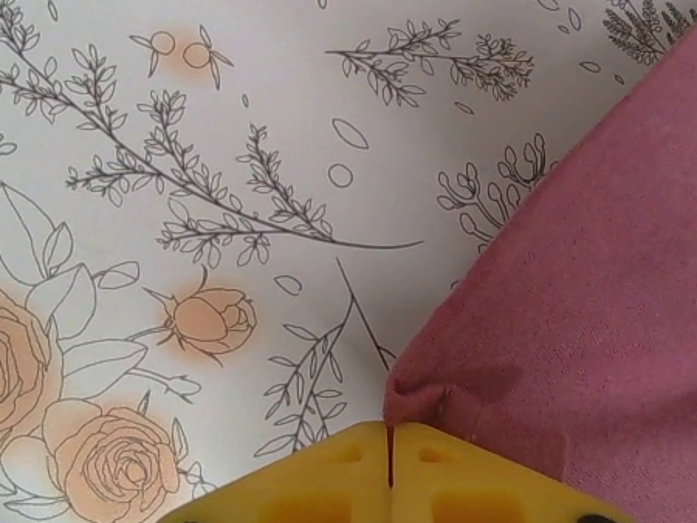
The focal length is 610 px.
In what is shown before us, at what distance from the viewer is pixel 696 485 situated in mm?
145

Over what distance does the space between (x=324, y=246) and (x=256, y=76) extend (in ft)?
0.155

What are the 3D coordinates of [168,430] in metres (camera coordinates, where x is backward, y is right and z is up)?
(-0.146, -0.042, -0.040)

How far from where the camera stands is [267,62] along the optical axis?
15.5 centimetres

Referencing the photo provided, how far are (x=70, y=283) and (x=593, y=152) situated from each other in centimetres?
13.0

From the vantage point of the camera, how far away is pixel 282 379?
0.149 metres

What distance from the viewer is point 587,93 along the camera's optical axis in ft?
0.529

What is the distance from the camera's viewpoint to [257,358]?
14.9 centimetres

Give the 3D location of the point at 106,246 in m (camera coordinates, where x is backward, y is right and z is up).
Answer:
(-0.148, -0.058, 0.004)

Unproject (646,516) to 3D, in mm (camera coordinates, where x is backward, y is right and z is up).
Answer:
(-143, 72, -61)

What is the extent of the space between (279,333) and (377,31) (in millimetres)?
83

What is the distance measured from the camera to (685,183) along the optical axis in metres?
0.146

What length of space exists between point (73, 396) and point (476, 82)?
127mm

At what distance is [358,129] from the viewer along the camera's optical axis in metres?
0.155

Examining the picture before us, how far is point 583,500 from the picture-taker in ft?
0.222

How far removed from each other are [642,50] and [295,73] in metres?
0.098

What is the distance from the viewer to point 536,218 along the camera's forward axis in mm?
141

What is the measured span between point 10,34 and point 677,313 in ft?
0.589
